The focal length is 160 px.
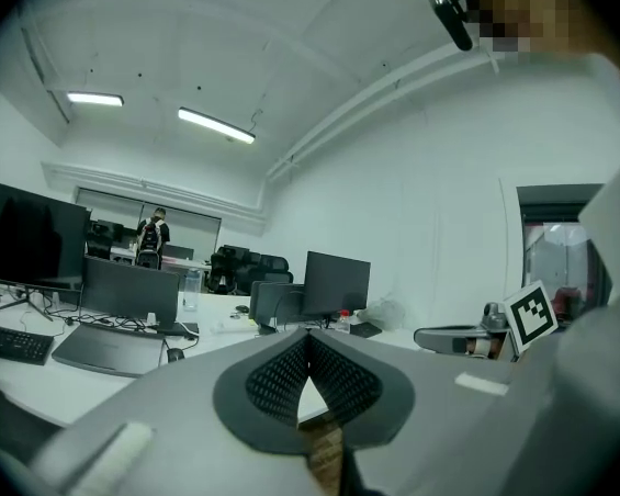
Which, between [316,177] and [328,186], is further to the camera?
[316,177]

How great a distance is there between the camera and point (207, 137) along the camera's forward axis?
2622mm

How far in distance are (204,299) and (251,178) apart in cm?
315.3

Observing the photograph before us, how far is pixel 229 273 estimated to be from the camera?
9.030 ft

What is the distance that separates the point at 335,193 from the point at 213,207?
2.675 meters

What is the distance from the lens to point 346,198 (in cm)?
193.5

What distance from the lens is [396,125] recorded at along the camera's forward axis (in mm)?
1461

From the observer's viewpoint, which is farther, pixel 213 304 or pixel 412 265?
pixel 412 265

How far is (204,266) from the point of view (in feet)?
9.169

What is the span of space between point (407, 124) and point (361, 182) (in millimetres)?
819

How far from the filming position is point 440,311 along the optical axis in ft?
3.110

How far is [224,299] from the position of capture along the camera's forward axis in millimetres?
1182

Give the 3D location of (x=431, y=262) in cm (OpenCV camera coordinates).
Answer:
(90.5, 11.1, 107.3)

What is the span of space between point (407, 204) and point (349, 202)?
2.335 ft

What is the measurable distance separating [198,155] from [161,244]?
2.038 meters

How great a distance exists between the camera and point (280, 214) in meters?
3.339

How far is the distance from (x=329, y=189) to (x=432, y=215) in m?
1.416

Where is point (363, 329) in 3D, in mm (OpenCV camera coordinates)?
(346, 525, 975)

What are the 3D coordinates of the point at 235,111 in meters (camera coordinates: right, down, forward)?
(-1.238, -2.299, 2.149)

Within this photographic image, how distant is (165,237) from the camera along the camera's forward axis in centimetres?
206.6

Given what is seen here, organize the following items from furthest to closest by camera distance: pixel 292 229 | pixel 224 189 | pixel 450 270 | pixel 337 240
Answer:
pixel 224 189
pixel 292 229
pixel 337 240
pixel 450 270

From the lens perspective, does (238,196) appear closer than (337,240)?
No

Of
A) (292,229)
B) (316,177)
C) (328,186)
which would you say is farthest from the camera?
(292,229)
